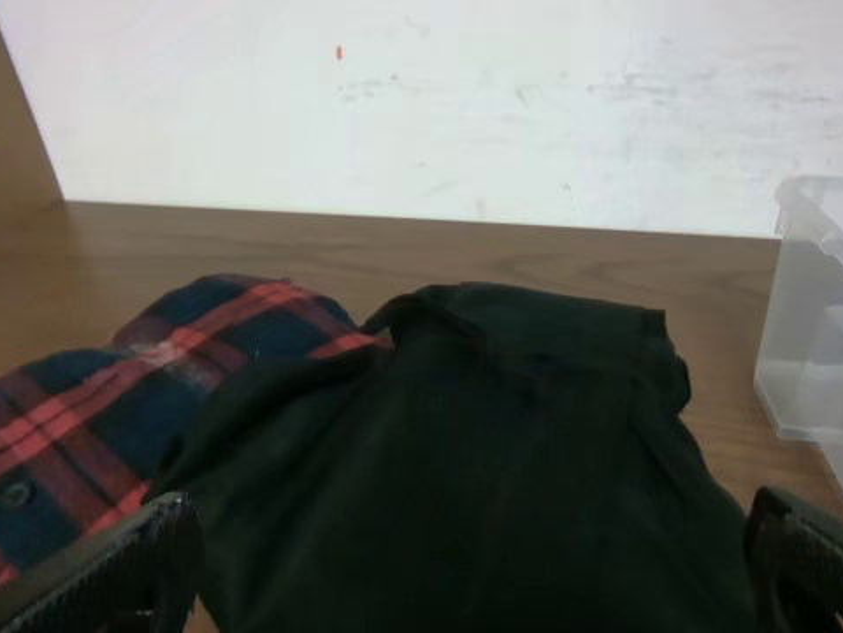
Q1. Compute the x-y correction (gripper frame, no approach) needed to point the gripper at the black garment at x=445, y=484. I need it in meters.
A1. Shift 0.007 m left and 0.110 m down.

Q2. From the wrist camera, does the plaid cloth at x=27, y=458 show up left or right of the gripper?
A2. Left, as far as I can tell.

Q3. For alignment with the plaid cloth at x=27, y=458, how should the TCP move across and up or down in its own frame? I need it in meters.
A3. The gripper should go 0.195 m left and 0.096 m down.

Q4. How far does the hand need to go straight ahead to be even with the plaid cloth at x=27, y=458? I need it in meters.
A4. The plaid cloth at x=27, y=458: 0.129 m.

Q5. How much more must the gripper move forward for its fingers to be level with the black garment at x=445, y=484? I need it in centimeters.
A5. Still 12.9 cm.

